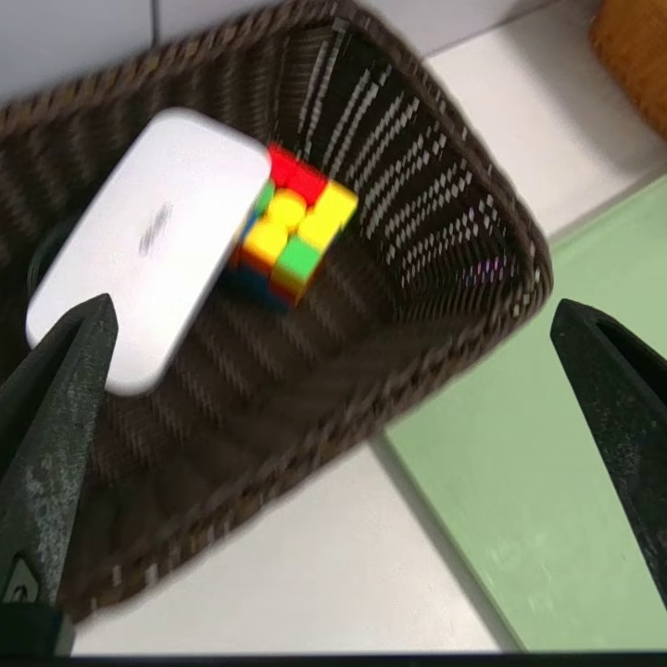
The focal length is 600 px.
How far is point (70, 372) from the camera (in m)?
0.10
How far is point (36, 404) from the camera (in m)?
0.09
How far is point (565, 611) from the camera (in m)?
0.34
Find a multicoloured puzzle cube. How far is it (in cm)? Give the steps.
Pixel: (306, 205)
Opposite edges: (245, 288), (317, 172)
Span in the image = √((317 − 245)² + (288 − 172)²) = 137 px
Physical span ≈ 7.4 cm
Depth = focal length × physical span / span in the image = 600 × 7.4 / 137 = 32.4 cm
